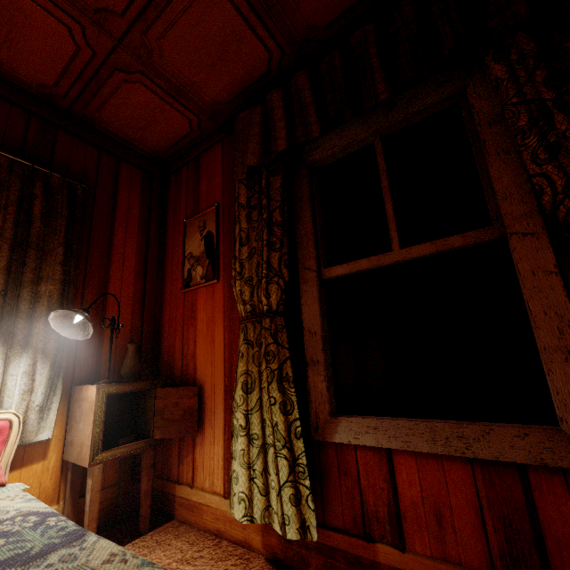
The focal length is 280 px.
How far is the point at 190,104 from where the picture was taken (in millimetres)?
2188

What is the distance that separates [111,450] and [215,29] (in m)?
2.58

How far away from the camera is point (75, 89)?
202cm

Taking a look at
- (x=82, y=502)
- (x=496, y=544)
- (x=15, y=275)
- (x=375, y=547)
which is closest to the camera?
(x=496, y=544)

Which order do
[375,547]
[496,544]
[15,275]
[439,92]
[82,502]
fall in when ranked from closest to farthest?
[496,544]
[375,547]
[439,92]
[15,275]
[82,502]

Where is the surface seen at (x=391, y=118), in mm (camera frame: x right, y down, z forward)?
(559, -877, 1497)

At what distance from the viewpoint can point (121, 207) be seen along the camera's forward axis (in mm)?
2441

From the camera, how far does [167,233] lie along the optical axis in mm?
2611

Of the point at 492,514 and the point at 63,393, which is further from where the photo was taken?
the point at 63,393

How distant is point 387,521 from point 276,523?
501 millimetres

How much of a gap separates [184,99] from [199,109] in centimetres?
13

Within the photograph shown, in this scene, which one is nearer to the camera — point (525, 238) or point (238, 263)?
point (525, 238)

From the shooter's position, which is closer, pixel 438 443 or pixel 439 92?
pixel 438 443

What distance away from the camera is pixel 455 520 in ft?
3.52

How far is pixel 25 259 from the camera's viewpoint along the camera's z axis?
5.90 feet

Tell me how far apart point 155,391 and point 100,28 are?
2265 millimetres

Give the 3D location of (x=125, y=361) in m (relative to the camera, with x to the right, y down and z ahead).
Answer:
(-1.18, 0.56, 2.10)

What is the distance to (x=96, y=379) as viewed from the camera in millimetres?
2039

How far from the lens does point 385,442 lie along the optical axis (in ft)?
4.00

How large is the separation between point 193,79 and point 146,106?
46 centimetres

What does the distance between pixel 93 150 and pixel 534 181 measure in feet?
9.49

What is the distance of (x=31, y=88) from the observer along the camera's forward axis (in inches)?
78.4

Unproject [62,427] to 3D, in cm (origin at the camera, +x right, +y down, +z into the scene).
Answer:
(-143, 91, 183)
